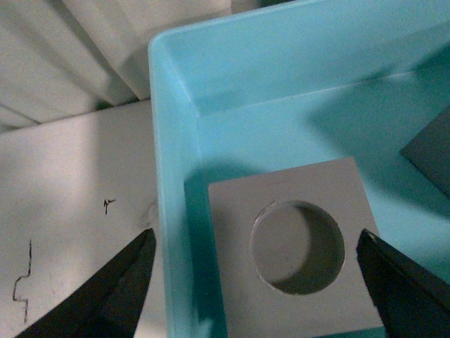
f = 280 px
Across and up/down, how far is the round-recess cube near (x=296, y=248) from where the TCP is pointing? No need to be exact. Tell me briefly. Go 3 centimeters to the right and 5 centimeters down.
What distance along the pointing axis separates the jaws from the blue box near (x=172, y=161)? No need to be exact. Tell me briefly. 8 centimeters ahead.
Test item: indicate whether the blue box near (x=172, y=161) is located left or right of the gripper. Tell me briefly. The answer is left.
